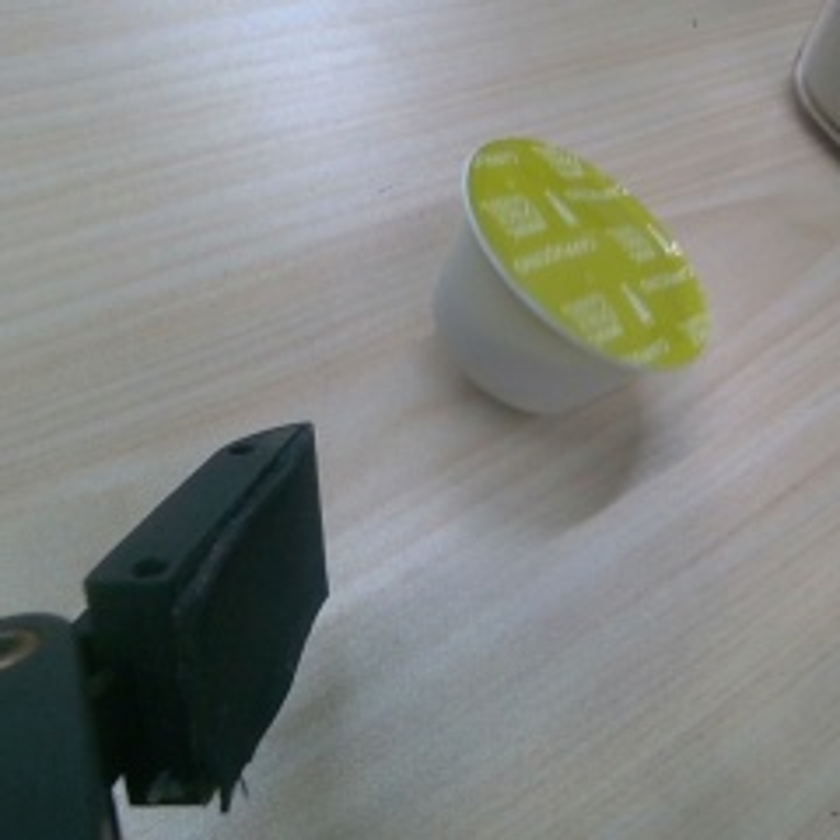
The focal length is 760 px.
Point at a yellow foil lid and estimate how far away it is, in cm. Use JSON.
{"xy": [586, 257], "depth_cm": 13.2}
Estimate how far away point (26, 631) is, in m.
0.06
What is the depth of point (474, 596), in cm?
13.4
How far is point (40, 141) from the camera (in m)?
0.17
